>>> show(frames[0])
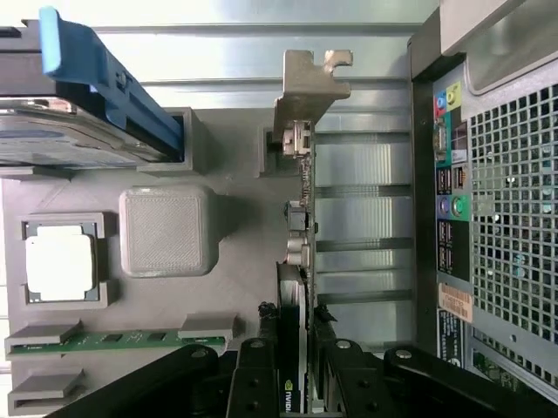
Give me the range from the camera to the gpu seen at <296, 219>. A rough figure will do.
Close to 6 inches.
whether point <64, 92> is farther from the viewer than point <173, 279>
No
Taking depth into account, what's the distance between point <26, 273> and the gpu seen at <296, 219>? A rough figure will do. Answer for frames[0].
8 inches or so.
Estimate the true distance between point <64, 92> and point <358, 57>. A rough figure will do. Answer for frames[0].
8 inches or so.
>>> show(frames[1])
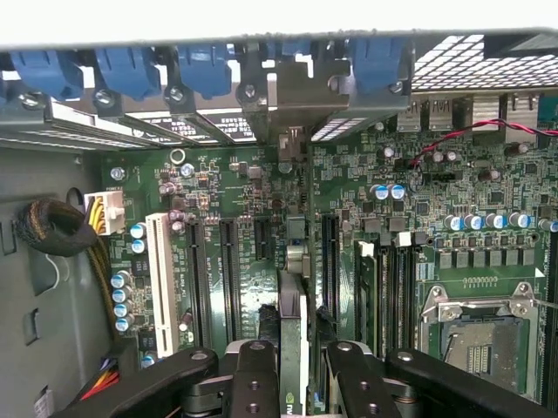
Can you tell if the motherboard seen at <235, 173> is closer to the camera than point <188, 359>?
No
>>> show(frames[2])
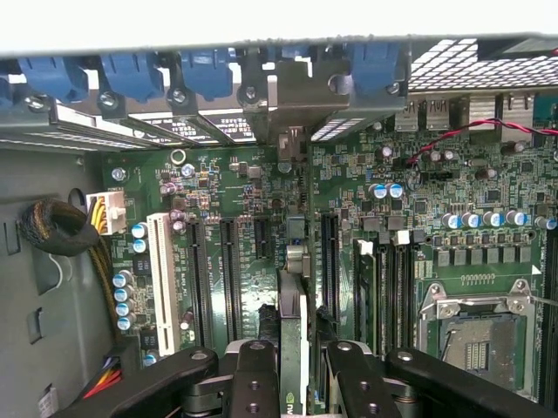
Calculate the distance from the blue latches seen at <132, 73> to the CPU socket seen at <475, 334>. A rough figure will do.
About 10 inches, straight-line.
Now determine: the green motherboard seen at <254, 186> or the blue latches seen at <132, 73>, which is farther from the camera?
I think the green motherboard.
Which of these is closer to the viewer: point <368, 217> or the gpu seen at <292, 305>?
The gpu seen at <292, 305> is the nearer one.
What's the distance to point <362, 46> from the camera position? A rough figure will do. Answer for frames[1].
Depth: 3 inches.
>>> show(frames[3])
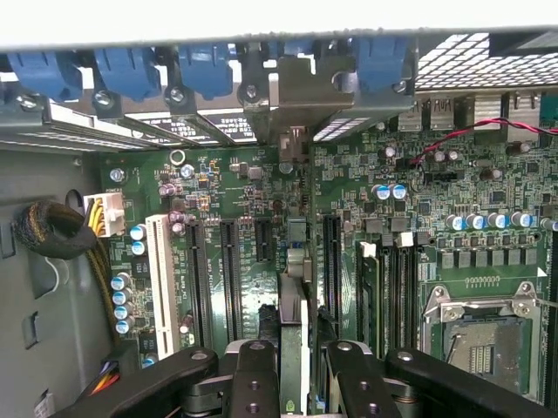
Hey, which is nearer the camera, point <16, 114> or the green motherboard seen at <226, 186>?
Going with point <16, 114>.
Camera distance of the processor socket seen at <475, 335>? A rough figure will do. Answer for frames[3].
It's roughly 9 inches from the lens.
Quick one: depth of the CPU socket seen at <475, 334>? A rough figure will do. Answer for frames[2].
Roughly 9 inches.
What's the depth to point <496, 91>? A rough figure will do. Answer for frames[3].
7 inches, roughly.
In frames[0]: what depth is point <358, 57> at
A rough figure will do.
Its depth is about 10 inches.
